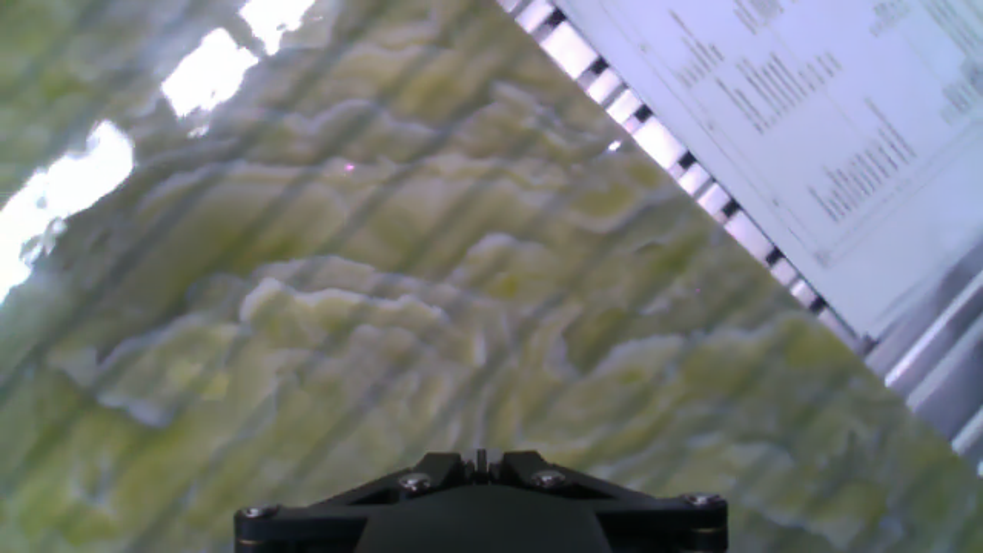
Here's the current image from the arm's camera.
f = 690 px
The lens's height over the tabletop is 16.5 inches.
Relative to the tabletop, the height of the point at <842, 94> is 0.0 inches.
